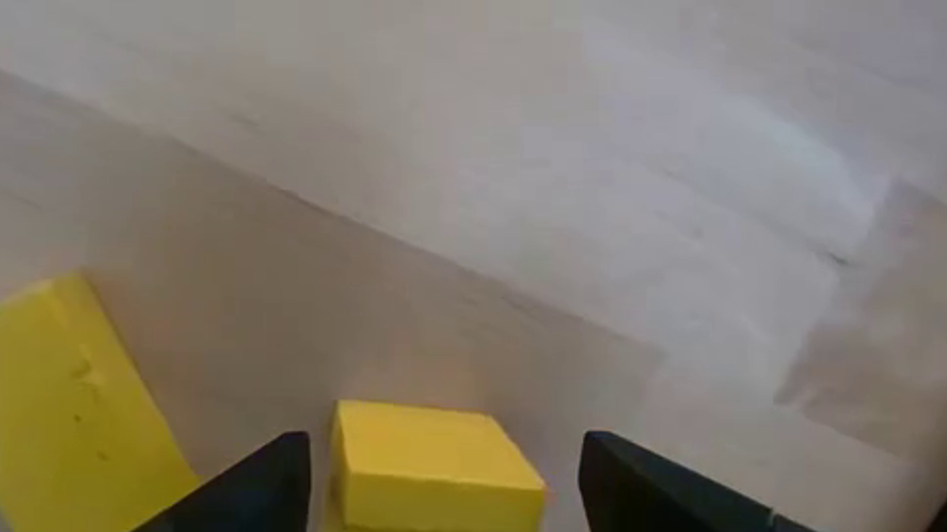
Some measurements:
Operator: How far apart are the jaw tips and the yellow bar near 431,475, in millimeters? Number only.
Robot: 18
